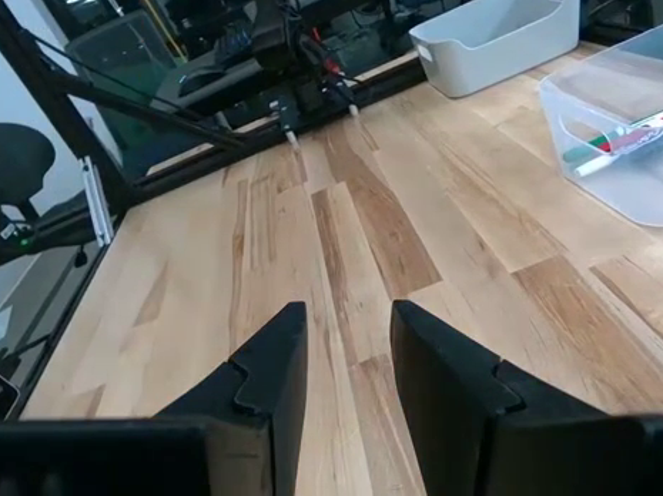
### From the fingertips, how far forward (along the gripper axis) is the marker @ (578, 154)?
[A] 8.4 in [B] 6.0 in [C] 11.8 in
C

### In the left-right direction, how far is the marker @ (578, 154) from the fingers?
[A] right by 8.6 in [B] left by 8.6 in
A

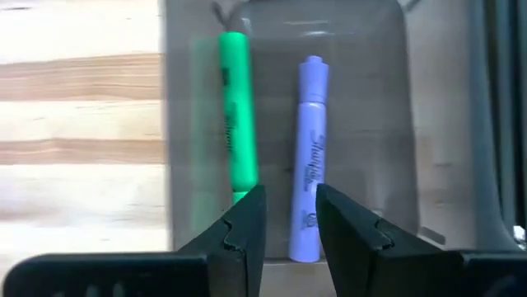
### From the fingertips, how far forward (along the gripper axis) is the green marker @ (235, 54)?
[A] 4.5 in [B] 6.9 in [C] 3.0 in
C

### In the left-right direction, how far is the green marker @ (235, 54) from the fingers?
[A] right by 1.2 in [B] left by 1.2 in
B

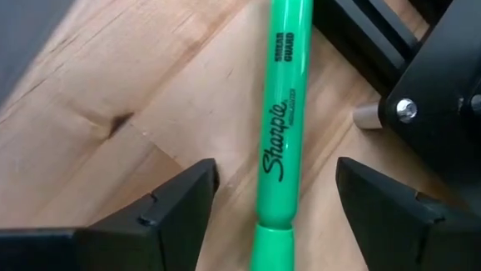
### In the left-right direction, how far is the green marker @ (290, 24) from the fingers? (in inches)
Right by 0.1 in.

